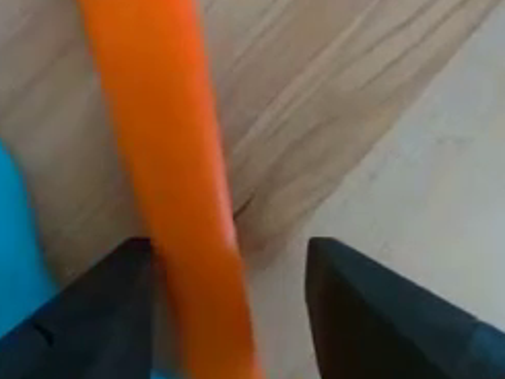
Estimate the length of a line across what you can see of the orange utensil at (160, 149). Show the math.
Physical span ≈ 1.4 cm
Edges: (119, 160), (219, 135)
Span in the image = √((219 − 119)² + (160 − 135)²) = 103 px
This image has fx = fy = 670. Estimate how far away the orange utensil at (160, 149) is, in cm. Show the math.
Distance from the camera = focal length × physical span ÷ span in the image = 670 × 1.4 ÷ 103 = 9.1 cm
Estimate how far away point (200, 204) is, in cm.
9.4
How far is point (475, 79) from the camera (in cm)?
10.7
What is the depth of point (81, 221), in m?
0.10
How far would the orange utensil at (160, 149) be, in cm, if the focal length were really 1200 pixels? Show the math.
Distance from the camera = focal length × physical span ÷ span in the image = 1200 × 1.4 ÷ 103 = 16.3 cm
